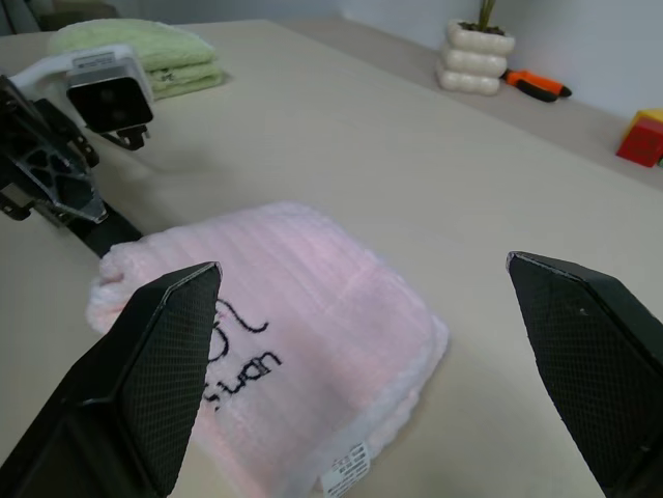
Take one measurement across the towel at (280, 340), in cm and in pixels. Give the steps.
Physical size: about 16.0 cm
Edge pixels: (180, 226), (379, 452)
Apparent size = sqrt((379 - 180)^2 + (452 - 226)^2) = 301 px
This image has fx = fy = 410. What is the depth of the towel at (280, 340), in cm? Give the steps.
Depth = focal length * physical size / apparent size = 410 * 16.0 / 301 = 21.8 cm
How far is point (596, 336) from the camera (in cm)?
6.9
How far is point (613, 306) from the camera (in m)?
0.068
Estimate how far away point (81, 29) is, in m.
0.448
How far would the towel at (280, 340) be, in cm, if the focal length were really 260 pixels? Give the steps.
Depth = focal length * physical size / apparent size = 260 * 16.0 / 301 = 13.8 cm
